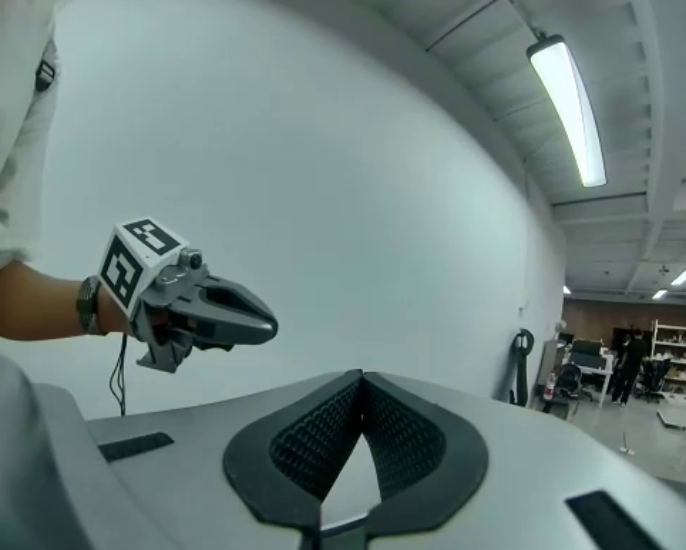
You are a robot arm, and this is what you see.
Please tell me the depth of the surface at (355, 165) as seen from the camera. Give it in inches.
26 in
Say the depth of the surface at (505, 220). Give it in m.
1.12 m
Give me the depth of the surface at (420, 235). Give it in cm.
78 cm
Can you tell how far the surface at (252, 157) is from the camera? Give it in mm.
520 mm
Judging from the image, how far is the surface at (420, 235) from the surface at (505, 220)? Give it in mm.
837 mm
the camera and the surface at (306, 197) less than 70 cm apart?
yes
